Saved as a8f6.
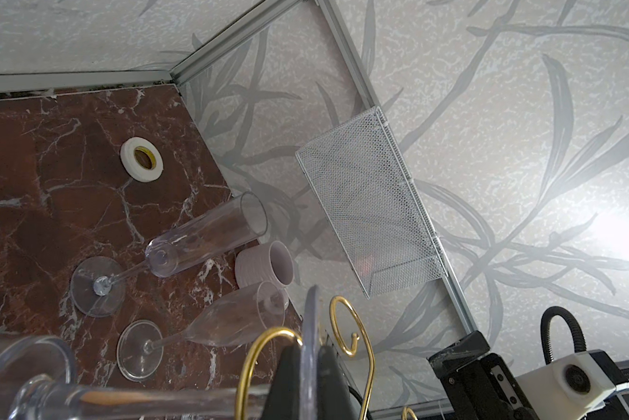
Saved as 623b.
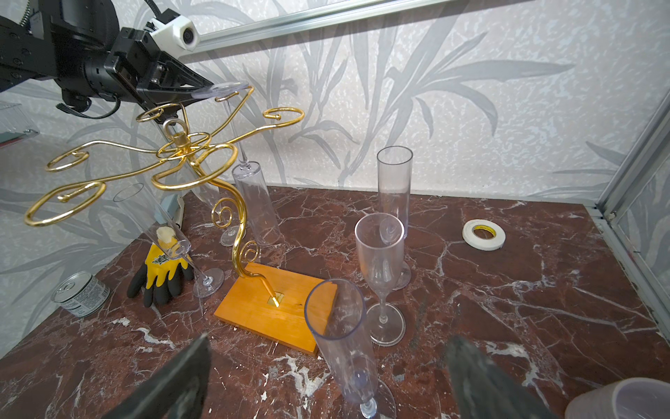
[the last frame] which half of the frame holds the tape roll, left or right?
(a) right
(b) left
(a) right
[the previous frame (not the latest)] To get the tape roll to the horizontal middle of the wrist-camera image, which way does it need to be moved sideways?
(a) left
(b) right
(b) right
